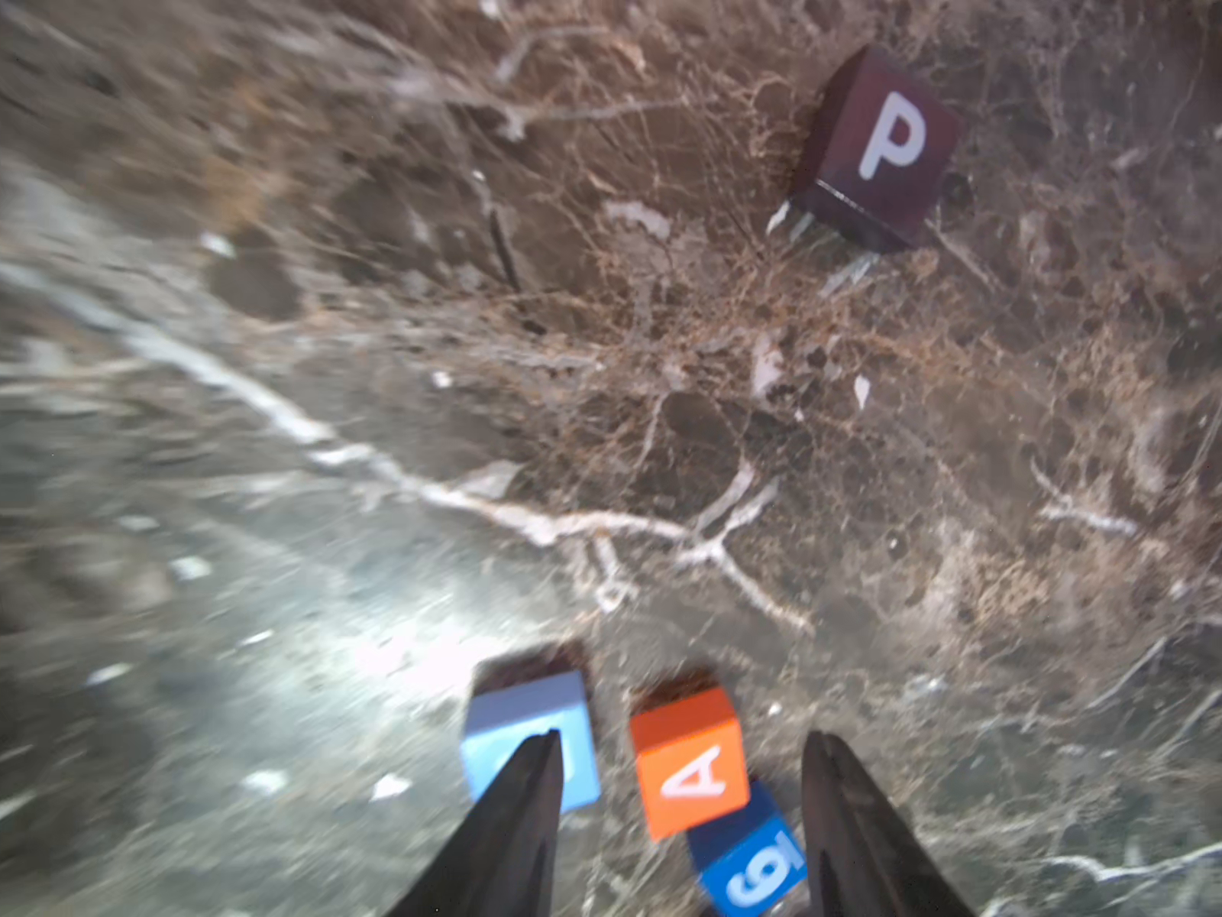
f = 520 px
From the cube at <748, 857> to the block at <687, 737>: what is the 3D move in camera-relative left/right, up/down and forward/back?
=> 1.9 centimetres to the left, 4.2 centimetres up and 1.5 centimetres back
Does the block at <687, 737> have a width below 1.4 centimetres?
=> no
